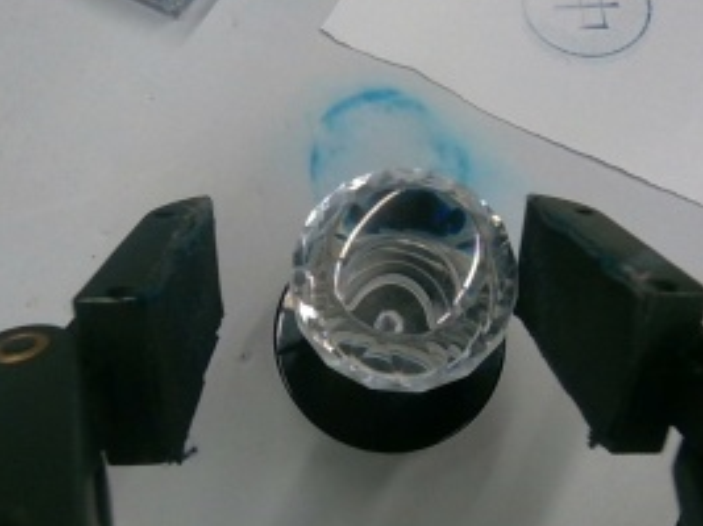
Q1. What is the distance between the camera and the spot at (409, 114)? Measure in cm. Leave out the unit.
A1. 17

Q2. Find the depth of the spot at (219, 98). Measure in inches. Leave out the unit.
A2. 7

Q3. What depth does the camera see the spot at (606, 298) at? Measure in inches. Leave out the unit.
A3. 3

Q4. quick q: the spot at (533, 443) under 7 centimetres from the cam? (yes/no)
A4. no

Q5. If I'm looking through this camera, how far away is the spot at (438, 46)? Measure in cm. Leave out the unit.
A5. 18

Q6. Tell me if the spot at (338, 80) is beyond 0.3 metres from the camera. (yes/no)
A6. no

